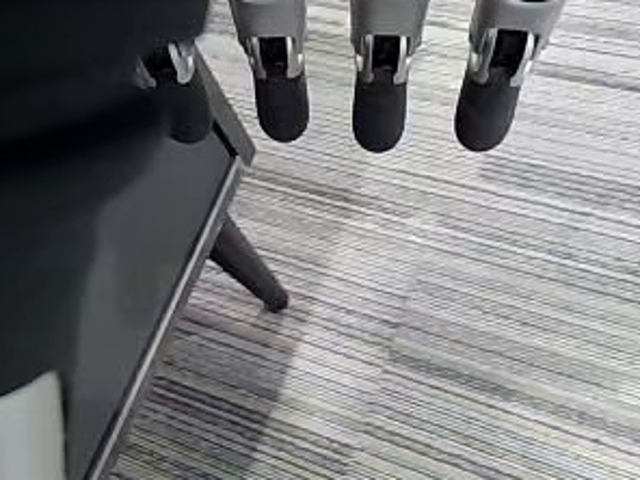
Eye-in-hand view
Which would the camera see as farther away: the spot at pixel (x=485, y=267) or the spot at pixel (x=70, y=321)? spot at pixel (x=485, y=267)
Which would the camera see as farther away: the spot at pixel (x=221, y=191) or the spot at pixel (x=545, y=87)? spot at pixel (x=545, y=87)
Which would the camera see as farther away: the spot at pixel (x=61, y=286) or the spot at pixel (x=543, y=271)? spot at pixel (x=543, y=271)
